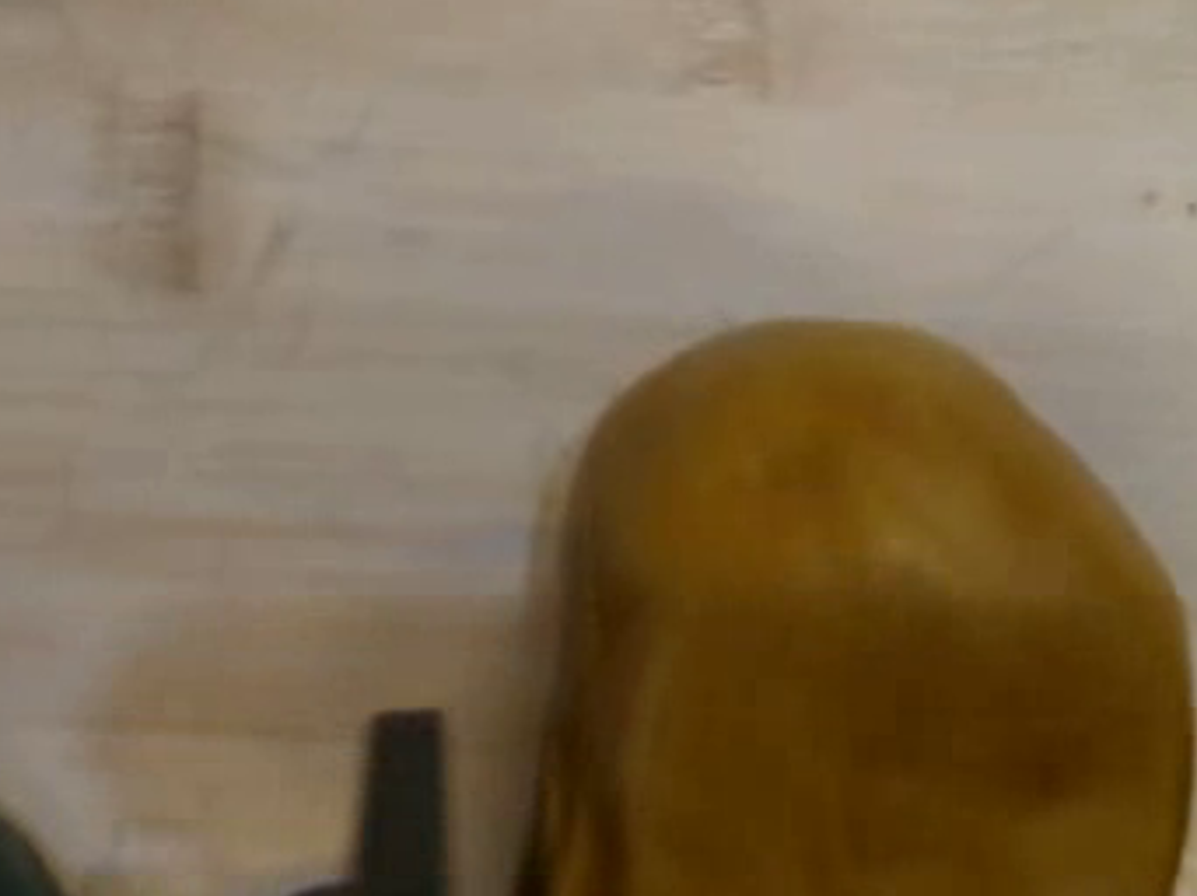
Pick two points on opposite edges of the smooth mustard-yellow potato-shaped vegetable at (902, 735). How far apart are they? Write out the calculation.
Physical size ≈ 5.6 cm
Edges: (553, 691), (1192, 772)
Apparent size = √((1192 - 553)² + (772 - 691)²) = 644 px
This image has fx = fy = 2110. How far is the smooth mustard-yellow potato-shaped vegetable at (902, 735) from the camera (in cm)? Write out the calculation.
Depth = focal length × physical size / apparent size = 2110 × 5.6 / 644 = 18.3 cm
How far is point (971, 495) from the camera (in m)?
0.19
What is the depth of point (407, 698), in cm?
24.0
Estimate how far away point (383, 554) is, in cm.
24.2
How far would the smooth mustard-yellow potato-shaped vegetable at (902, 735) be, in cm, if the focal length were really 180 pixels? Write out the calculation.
Depth = focal length × physical size / apparent size = 180 × 5.6 / 644 = 1.6 cm
